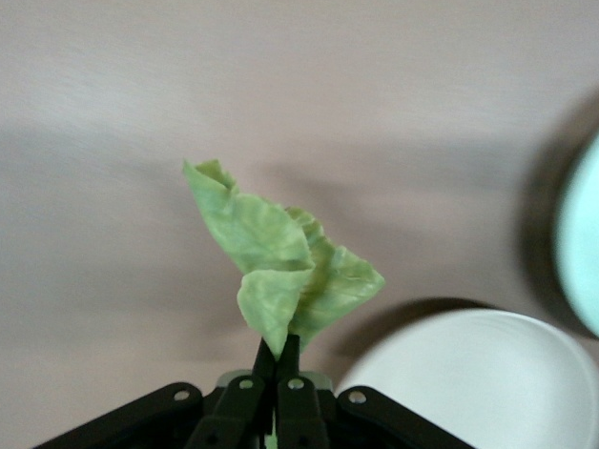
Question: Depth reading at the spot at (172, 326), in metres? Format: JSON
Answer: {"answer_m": 0.258}

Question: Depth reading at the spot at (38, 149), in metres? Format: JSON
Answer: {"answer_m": 0.227}

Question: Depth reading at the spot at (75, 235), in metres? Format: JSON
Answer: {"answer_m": 0.240}

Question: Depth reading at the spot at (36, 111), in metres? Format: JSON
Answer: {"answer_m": 0.223}

